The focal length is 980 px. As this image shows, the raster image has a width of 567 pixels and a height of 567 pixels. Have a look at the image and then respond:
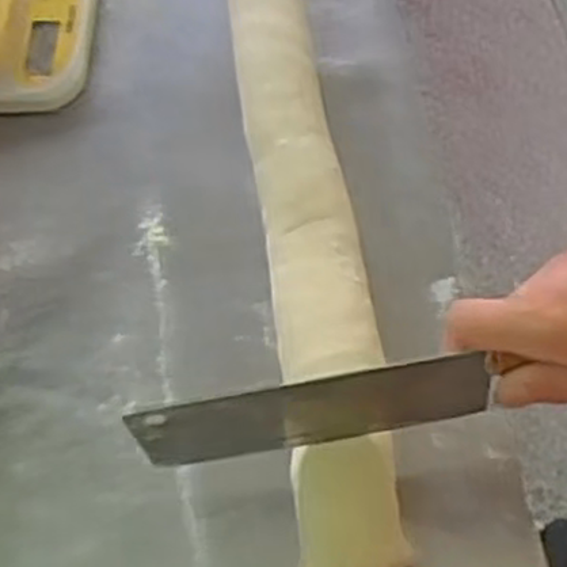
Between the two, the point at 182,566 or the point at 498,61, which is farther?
the point at 498,61

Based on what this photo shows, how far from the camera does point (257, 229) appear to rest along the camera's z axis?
0.639 metres

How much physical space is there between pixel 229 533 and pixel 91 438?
0.100 m

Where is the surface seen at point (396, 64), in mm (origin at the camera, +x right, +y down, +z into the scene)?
(84, -163, 717)

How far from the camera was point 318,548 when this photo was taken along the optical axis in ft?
1.705

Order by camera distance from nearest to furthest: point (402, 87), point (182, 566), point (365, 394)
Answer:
point (365, 394) → point (182, 566) → point (402, 87)

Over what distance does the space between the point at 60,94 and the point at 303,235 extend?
0.226m

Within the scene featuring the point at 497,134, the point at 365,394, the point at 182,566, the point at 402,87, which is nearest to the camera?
the point at 365,394

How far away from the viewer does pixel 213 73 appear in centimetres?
71.1

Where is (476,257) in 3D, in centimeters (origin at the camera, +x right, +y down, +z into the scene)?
(29.5, -4.1, 148.9)

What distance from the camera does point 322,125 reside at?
2.066 feet

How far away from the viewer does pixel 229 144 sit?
2.239ft

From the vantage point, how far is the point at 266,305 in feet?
2.005

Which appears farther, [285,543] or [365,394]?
[285,543]

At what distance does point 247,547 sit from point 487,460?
0.143 metres

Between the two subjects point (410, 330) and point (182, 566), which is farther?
point (410, 330)

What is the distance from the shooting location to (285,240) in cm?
59.4

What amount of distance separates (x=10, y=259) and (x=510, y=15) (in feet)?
4.259

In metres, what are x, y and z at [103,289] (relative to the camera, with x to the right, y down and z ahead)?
(-0.114, 0.003, 0.625)

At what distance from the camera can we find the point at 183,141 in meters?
0.682

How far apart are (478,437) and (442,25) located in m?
1.265

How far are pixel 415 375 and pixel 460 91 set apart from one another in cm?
125.1

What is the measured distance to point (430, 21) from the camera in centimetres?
170.0
